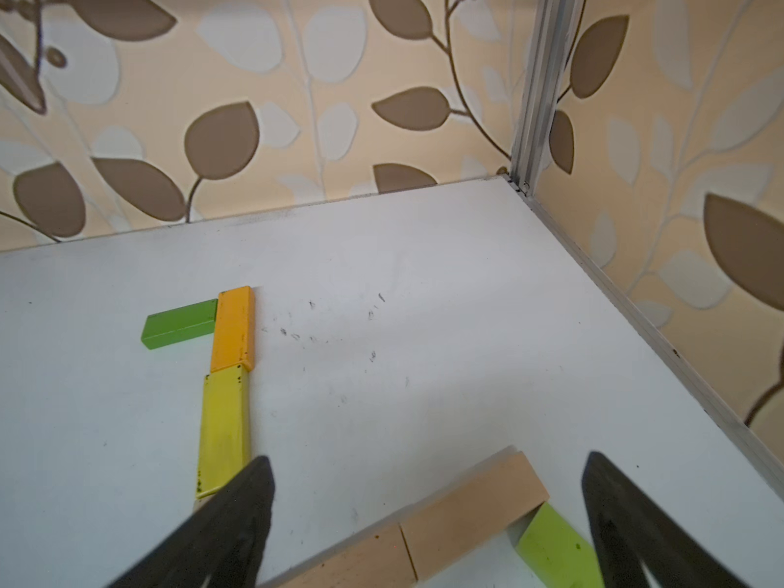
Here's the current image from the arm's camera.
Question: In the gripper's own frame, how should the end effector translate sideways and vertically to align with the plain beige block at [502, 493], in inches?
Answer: right 2.1, down 4.7

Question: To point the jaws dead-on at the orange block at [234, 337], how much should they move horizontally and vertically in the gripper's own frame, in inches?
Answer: left 6.6, down 3.2

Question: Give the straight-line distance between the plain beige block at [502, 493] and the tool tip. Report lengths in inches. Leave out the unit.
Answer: 5.9

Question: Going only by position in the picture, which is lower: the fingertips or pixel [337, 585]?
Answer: pixel [337, 585]

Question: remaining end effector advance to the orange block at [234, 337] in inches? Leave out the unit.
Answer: 7.2

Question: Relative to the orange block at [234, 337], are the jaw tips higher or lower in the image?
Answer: lower

